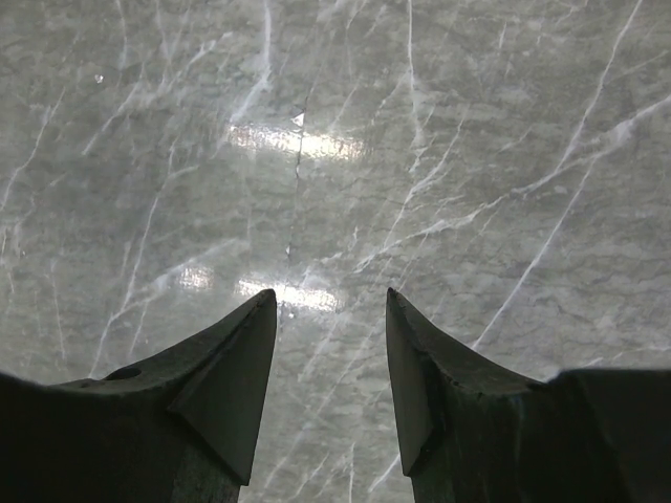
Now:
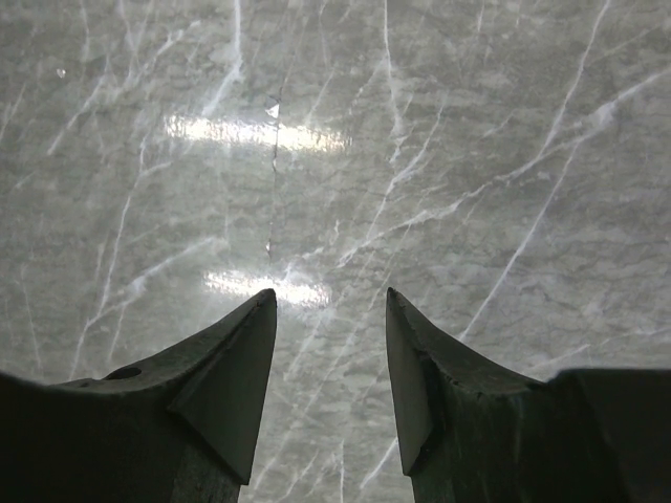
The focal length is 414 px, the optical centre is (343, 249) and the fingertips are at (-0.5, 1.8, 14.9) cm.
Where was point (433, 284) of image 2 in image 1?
[448, 292]
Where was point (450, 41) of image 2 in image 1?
[472, 57]
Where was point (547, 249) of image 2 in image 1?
[562, 262]
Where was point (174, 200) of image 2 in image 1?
[199, 202]
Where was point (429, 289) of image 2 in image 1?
[443, 297]
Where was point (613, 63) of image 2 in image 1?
[633, 82]
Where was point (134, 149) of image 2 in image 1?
[164, 152]
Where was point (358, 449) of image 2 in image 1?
[368, 452]
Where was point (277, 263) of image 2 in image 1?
[296, 266]
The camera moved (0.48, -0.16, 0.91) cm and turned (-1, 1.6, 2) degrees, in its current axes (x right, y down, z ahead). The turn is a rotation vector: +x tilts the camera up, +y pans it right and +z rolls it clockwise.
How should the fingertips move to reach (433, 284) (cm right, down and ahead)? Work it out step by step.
In image 1: (448, 292)
Lens distortion: small
With the camera's turn undone = (448, 292) rotated by (1, -1.6, -2) degrees = (437, 281)
Disparity in x = 437 - 433 = 4 px, too small to triangulate
Estimated depth ~ 31.8 cm
Right of the camera = (x - centre x) * depth / focal length = (433 - 343) * 31.8 / 414 = 6.9 cm
Down from the camera = (y - centre y) * depth / focal length = (284 - 249) * 31.8 / 414 = 2.7 cm
Offset = (right, down, depth) - fingertips = (6.9, 2.7, 31.8) - (-0.5, 1.8, 14.9) = (7.4, 0.9, 16.9) cm
If I closed now, would that point be between the fingertips? no
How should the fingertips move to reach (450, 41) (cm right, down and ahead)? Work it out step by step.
In image 1: (472, 57)
Lens distortion: small
With the camera's turn undone = (472, 57) rotated by (1, -1.6, -2) degrees = (454, 46)
Disparity in y = 46 - 41 = 5 px, too small to triangulate
Estimated depth ~ 28.5 cm
Right of the camera ~ 7.4 cm
Down from the camera ~ -14.5 cm
Offset = (right, down, depth) - fingertips = (7.4, -14.5, 28.5) - (-0.5, 1.8, 14.9) = (7.9, -16.3, 13.6) cm
If I closed now, would that point be between the fingertips? no
